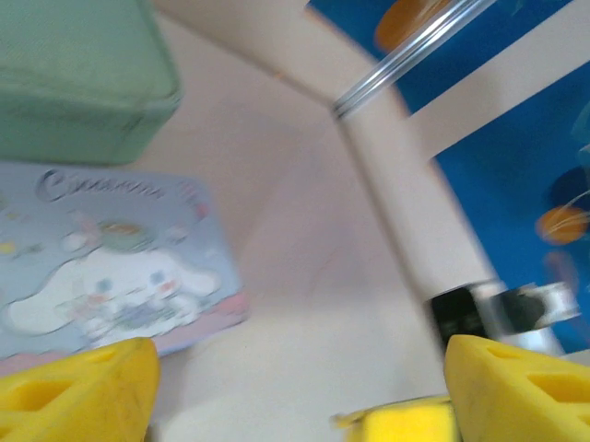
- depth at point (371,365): 48.2cm
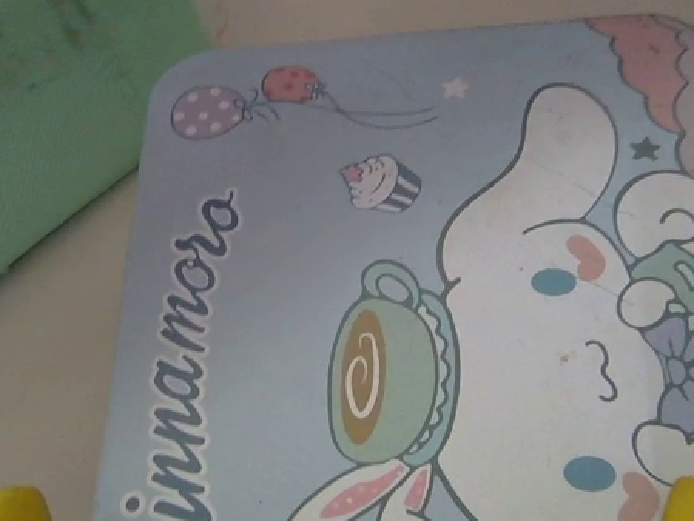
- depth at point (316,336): 11.1cm
